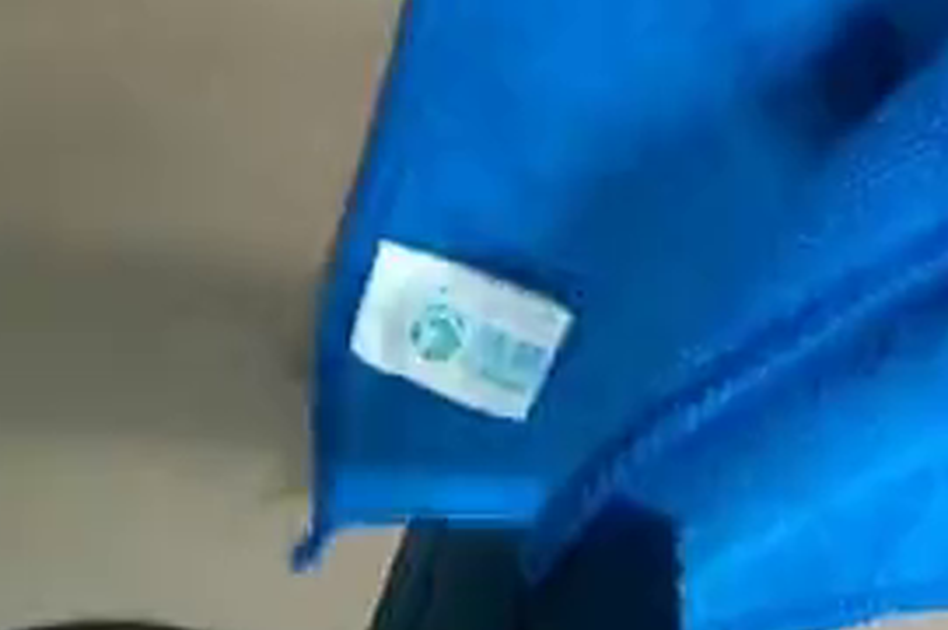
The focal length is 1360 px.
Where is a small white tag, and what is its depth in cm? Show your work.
Position in the image: (467, 330)
Edges: (363, 295), (551, 370)
Span in pixels = √((551 − 363)² + (370 − 295)²) = 202 px
Real span ≈ 3.6 cm
Depth = focal length × real span / span in pixels = 1360 × 3.6 / 202 = 24.2 cm
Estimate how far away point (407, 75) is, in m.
0.212
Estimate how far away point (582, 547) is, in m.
0.138
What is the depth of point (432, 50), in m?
0.211
